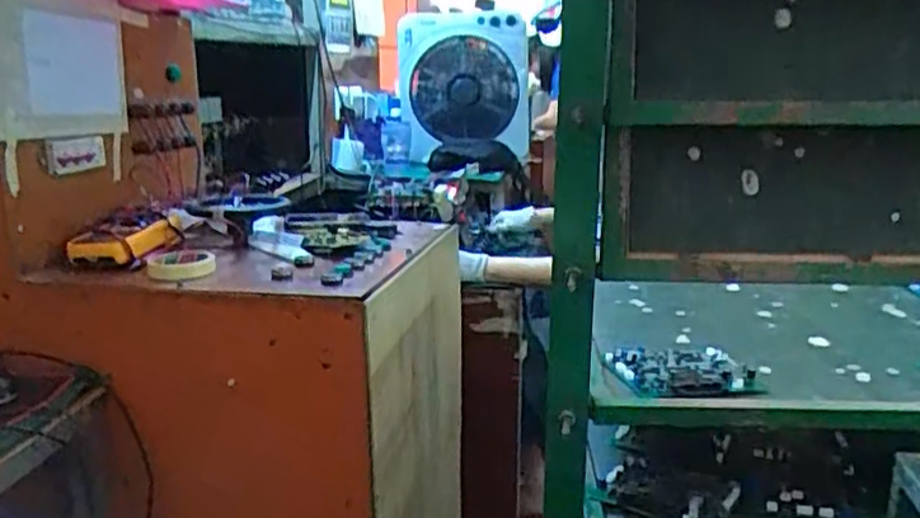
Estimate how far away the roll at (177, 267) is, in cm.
110.0
